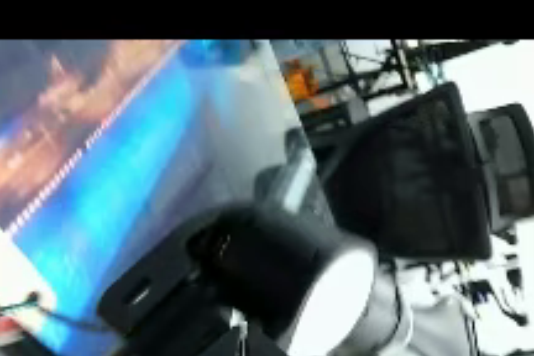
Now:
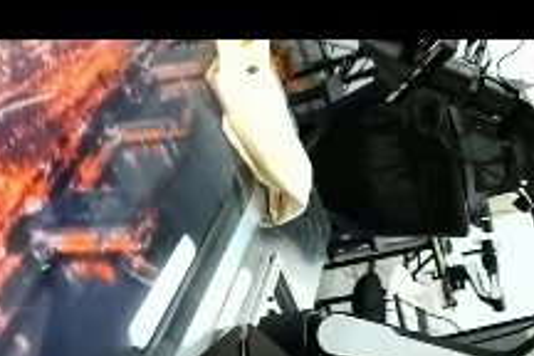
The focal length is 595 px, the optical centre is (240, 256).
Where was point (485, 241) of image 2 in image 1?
[510, 255]
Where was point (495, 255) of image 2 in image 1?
[520, 269]
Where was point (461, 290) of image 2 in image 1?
[483, 304]
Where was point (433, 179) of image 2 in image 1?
[455, 203]
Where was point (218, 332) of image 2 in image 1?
out of view
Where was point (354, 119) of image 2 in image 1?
[374, 142]
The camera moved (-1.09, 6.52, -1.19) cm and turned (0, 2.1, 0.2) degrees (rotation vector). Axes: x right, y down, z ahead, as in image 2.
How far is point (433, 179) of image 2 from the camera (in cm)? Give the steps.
In image 1: (455, 203)
Lens distortion: small
Without the rotation = (455, 203) rotated by (0, -2.1, -0.2) degrees = (430, 203)
Parallax in y = 203 - 179 = 24 px
Pixels from centre = 203 - 256 = -53 px
Depth = (focal length × move down - pixels from centre × move ahead) / parallax = (595 × 6.52 - (-53) × (-1.19)) / 24 = (3879.4 - 63.07) / 24 = 3816.33 / 24 = 159.0 cm
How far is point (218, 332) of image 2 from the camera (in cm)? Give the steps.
In image 1: out of view, so can't triangulate
Depth by eye ≈ 74.5 cm
